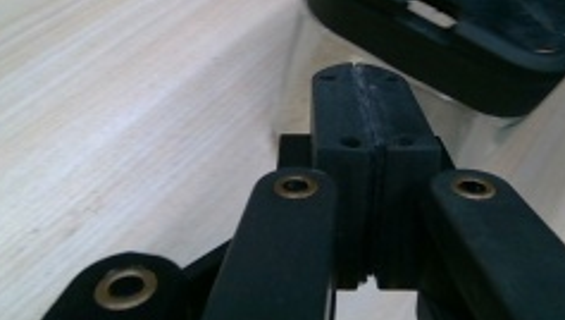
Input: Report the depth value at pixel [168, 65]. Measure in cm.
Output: 20.6
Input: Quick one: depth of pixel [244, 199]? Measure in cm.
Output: 18.2
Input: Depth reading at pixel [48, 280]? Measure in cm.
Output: 15.9
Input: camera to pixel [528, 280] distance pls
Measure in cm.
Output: 5.7
